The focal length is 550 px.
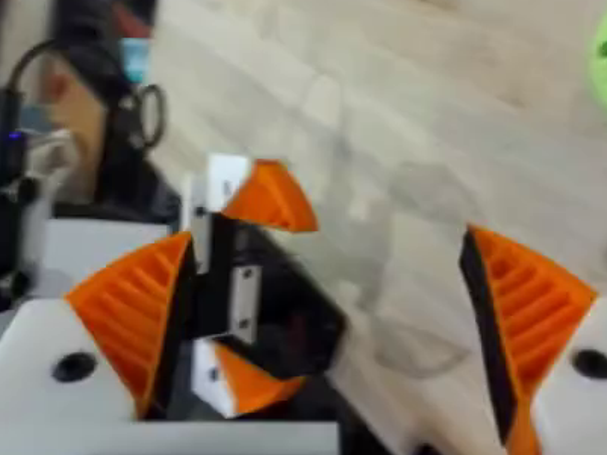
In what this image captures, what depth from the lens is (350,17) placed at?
0.530 m

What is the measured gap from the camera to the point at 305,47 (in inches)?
23.07

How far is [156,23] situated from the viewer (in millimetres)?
883

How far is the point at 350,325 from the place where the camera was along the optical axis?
54.4cm

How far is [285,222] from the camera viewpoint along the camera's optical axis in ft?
1.097

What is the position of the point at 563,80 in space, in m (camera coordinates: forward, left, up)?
(0.365, -0.175, 0.099)

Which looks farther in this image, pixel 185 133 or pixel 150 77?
pixel 150 77

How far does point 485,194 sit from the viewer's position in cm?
41.8

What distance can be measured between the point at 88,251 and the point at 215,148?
1.209ft

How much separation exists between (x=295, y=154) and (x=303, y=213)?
10.96 inches

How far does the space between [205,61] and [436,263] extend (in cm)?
46.7

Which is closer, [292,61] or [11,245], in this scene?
[11,245]

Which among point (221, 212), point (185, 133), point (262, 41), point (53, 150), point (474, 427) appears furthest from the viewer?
point (53, 150)

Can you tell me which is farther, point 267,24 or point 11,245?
point 267,24

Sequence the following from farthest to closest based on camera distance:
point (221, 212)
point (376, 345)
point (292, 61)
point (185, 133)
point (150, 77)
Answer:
point (150, 77) → point (185, 133) → point (292, 61) → point (376, 345) → point (221, 212)

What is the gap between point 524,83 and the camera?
0.388 metres

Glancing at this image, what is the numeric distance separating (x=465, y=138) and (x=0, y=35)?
2.677 meters

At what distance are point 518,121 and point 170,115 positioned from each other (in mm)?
589

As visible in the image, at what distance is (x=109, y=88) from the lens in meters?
1.369

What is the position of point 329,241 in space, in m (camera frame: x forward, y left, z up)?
(0.564, -0.026, -0.014)

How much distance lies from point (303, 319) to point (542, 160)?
0.984 feet

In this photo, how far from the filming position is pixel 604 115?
345mm

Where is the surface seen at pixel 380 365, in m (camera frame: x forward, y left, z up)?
(0.514, -0.072, -0.128)
